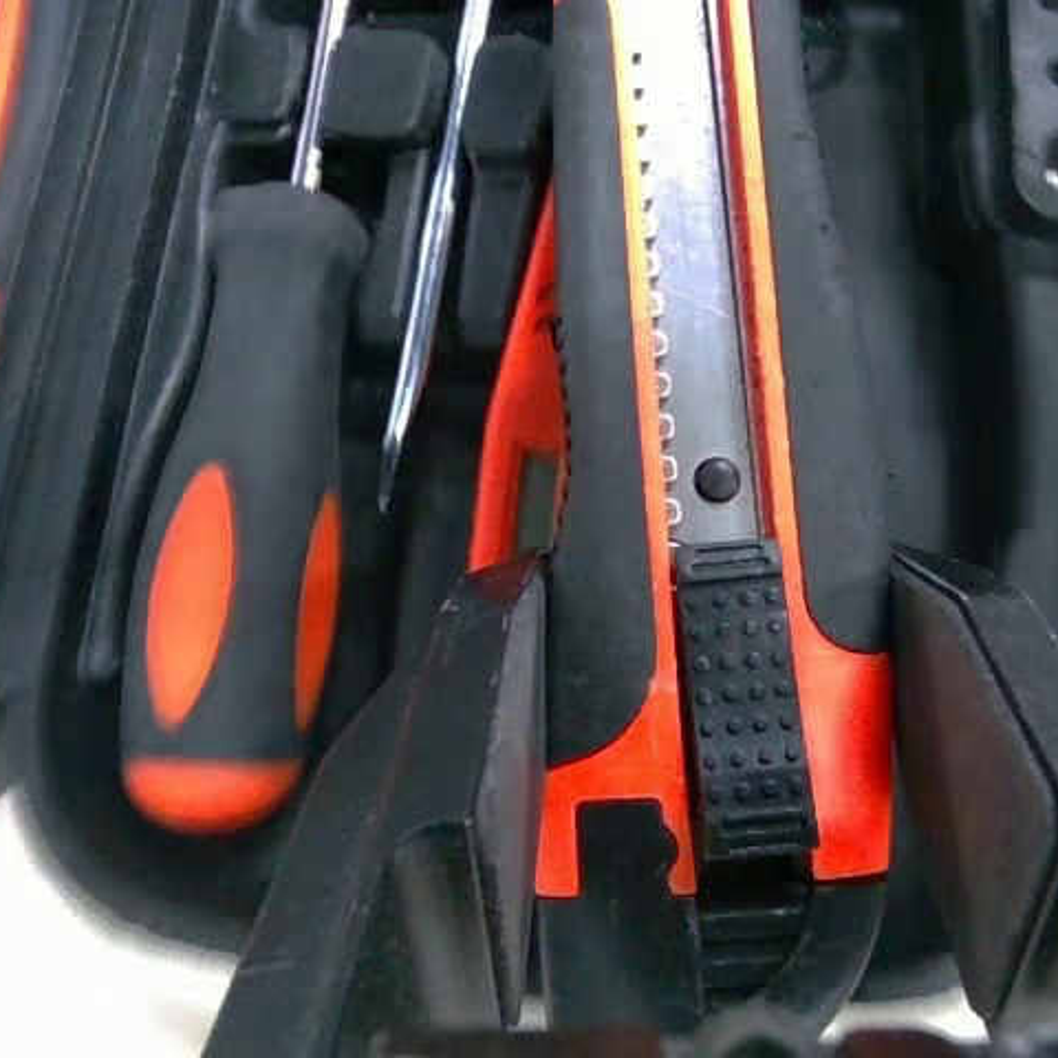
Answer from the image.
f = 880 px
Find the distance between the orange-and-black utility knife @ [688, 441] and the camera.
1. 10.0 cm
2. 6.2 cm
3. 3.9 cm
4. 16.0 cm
1. 10.0 cm
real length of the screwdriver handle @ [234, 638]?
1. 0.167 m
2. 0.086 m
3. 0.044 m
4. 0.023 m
2. 0.086 m
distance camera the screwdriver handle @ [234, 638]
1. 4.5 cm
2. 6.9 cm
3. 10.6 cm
3. 10.6 cm
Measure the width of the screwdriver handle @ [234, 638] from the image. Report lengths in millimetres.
23 mm
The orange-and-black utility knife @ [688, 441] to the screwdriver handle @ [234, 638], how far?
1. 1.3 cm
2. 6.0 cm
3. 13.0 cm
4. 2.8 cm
2. 6.0 cm
